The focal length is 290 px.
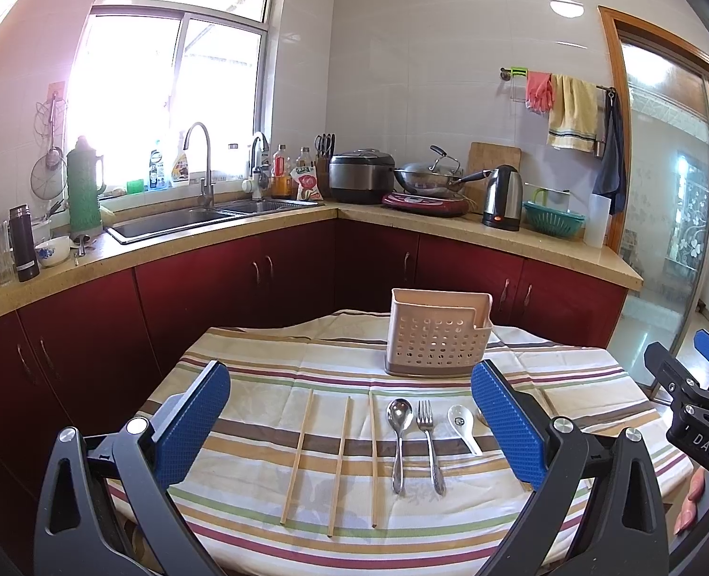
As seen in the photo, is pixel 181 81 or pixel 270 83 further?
pixel 270 83

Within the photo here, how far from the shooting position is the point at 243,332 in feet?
1.985

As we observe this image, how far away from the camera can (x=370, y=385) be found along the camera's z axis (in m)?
0.478

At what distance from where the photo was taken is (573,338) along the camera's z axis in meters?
0.735

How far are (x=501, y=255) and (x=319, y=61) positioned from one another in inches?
64.52

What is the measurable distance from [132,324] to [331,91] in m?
1.753

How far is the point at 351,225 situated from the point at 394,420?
834mm

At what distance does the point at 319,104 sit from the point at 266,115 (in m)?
0.409

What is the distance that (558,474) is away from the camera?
0.047 meters

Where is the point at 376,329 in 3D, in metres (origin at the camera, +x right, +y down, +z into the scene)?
(0.050, 0.096, 0.674)

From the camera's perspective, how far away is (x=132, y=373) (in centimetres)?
57.1

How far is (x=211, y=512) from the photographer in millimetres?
233

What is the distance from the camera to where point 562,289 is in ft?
2.363

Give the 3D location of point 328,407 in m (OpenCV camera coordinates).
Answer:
(-0.040, 0.185, 0.423)

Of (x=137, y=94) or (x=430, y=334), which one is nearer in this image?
(x=430, y=334)

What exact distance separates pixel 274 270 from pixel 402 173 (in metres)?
0.634

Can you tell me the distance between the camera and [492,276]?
839mm

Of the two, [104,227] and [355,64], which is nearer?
[104,227]

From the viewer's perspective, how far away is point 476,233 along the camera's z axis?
2.706ft

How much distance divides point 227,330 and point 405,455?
457mm

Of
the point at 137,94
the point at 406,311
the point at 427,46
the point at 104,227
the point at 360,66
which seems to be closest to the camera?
the point at 406,311

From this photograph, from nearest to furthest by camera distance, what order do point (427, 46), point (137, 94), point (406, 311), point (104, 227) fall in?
point (406, 311) < point (104, 227) < point (137, 94) < point (427, 46)

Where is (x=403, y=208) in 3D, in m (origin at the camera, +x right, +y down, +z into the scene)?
(0.189, -0.303, 1.076)
